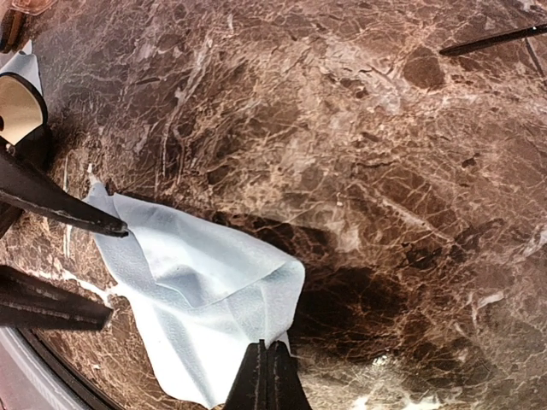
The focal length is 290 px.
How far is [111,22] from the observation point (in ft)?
0.475

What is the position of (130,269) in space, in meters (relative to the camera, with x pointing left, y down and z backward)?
(0.069, 0.032, -0.136)

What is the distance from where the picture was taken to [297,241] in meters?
0.110

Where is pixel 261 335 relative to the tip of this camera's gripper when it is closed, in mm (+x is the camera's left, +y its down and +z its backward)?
(2, 2, -20)

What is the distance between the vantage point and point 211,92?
12.0cm

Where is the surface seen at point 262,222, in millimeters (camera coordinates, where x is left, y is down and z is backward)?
(1, 7, -115)

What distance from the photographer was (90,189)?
15.6 centimetres

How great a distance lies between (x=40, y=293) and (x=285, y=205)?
0.293ft

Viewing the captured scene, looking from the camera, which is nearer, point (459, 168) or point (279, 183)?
point (459, 168)

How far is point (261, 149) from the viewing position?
113 millimetres

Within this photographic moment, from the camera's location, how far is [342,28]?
3.81 inches

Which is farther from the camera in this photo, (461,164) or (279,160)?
(279,160)

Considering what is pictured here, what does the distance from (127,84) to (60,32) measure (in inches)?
4.90

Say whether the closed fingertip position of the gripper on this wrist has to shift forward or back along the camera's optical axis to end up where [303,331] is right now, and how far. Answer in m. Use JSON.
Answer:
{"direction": "forward", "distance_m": 0.019}

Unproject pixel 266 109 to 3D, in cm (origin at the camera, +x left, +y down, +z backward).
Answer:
(0.0, -3.8, -11.1)

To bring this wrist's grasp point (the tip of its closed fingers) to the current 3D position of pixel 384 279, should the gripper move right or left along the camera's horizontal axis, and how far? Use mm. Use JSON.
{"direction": "right", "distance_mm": 43}

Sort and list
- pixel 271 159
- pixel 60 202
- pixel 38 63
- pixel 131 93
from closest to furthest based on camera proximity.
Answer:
pixel 60 202
pixel 271 159
pixel 131 93
pixel 38 63

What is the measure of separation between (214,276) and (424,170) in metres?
0.091

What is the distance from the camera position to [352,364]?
4.13 inches

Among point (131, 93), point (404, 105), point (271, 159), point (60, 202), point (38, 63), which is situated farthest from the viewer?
point (38, 63)

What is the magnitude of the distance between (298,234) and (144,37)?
0.132 metres

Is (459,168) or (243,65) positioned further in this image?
(243,65)

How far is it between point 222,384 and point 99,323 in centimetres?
8.1

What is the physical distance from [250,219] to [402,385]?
0.096 m

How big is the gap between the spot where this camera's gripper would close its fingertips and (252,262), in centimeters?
3.5

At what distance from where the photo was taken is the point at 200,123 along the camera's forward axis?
4.84 inches

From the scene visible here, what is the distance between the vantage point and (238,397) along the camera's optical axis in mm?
61
